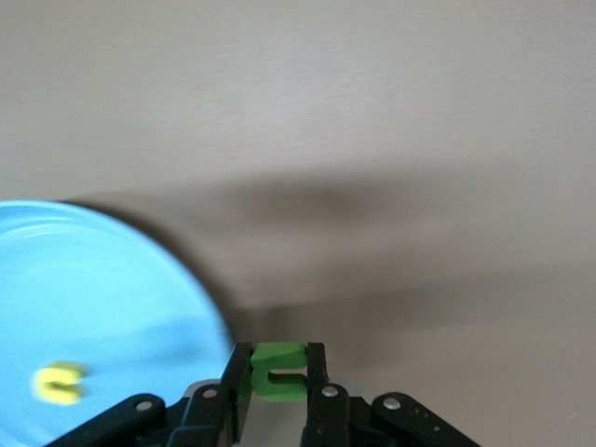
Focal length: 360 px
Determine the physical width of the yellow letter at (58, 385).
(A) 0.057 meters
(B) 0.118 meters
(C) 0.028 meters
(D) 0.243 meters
C
